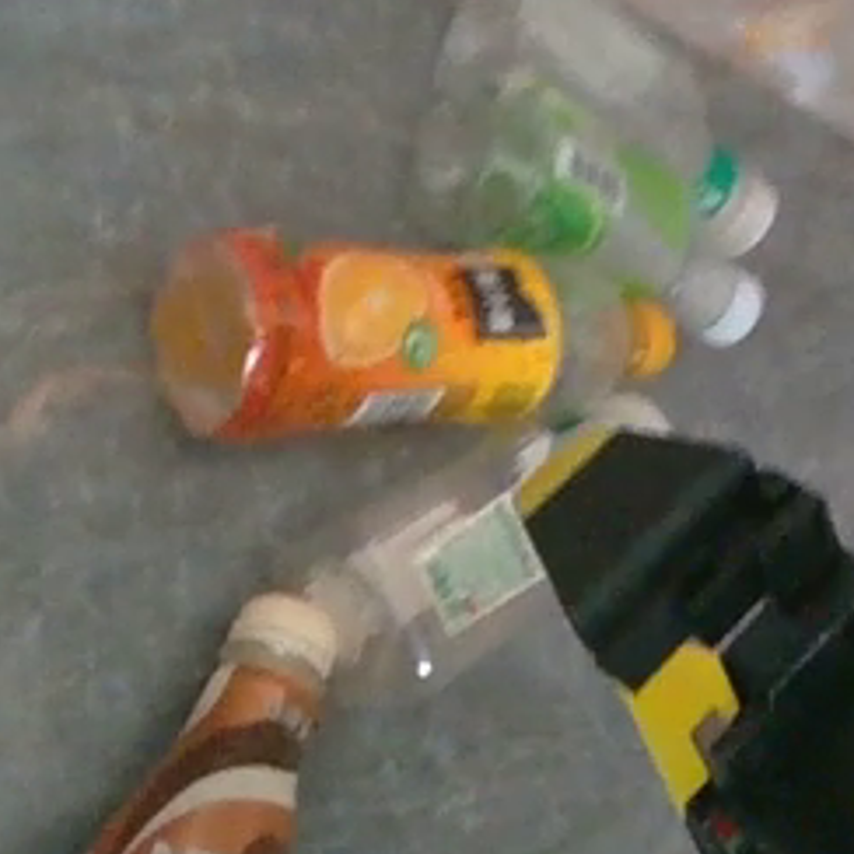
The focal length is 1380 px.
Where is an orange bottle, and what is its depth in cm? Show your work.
Position in the image: (330, 334)
Opposite edges: (413, 253), (413, 421)
Size in the image = 421 − 253 = 168 px
Real size ≈ 5.5 cm
Depth = focal length × real size / size in the image = 1380 × 5.5 / 168 = 45.2 cm
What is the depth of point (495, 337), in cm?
45.8
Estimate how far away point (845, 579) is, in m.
0.330
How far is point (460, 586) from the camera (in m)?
0.419
